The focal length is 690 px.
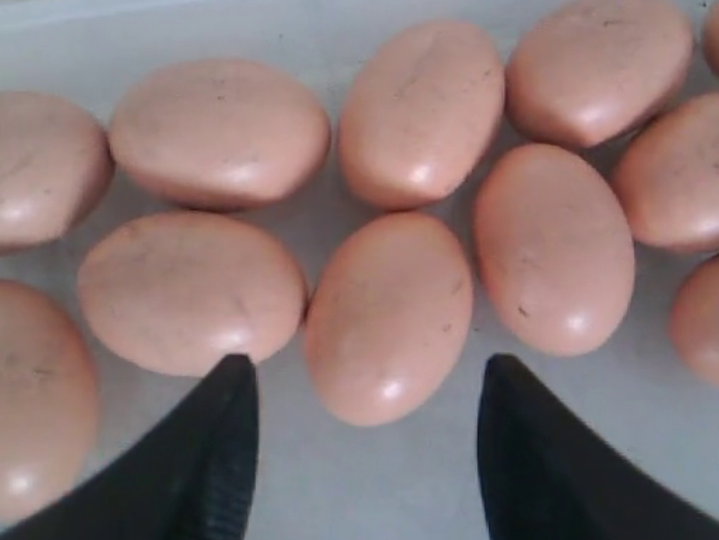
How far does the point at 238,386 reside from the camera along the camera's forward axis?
10.4 cm

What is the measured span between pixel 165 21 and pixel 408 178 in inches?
3.97

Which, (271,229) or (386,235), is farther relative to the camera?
(271,229)

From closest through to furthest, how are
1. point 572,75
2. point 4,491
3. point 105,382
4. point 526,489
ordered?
point 526,489, point 4,491, point 572,75, point 105,382

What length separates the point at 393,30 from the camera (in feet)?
0.731

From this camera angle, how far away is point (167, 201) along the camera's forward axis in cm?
18.3

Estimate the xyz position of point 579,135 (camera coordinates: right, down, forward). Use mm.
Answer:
(60, -37, 187)

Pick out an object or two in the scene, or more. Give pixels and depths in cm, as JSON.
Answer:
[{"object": "brown eggs", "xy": [389, 318], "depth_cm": 16.6}]

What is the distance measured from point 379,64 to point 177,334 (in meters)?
0.085

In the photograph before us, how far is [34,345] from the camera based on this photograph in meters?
0.167

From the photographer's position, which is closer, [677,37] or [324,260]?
[677,37]

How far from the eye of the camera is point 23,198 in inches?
6.61

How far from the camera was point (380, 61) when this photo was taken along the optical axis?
0.181 metres

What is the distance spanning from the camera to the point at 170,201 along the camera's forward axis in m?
0.183

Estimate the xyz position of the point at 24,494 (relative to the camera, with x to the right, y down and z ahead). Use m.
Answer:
(-0.074, 0.049, 0.161)

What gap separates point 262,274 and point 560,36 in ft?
0.333

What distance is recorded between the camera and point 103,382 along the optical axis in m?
0.207

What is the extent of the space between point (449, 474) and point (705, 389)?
0.279ft
